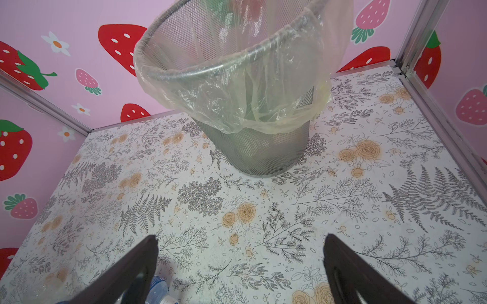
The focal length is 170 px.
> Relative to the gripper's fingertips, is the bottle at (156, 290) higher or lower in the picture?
The bottle at (156, 290) is lower in the picture.
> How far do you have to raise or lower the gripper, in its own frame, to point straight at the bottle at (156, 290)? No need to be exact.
The gripper should go 25 cm down.
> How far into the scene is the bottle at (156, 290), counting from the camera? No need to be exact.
It's roughly 30 cm from the lens.
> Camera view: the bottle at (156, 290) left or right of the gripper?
Left, I think.
